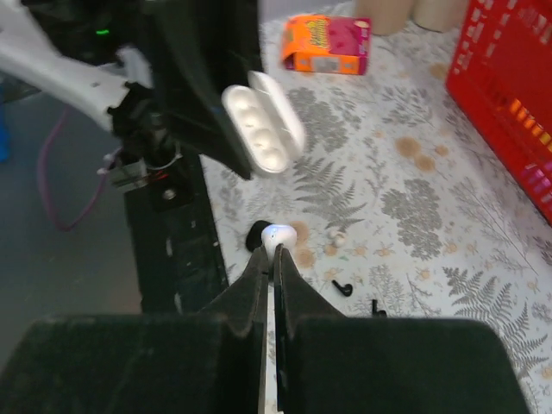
The distance from the camera to the surface at (423, 246) is 19 inches.
Measured from the camera, the closer of the surface at (241, 222) and the white earbud located at (279, 234) is the white earbud located at (279, 234).
The z-distance from the camera to the surface at (306, 155) is 22 inches.
The Euclidean distance from the surface at (101, 287) to the white earbud located at (279, 234) measures 18 inches.
The depth of the surface at (101, 287) is 20 inches.
Of the pair the surface at (417, 84) and the surface at (128, 306), the one farther out is the surface at (417, 84).
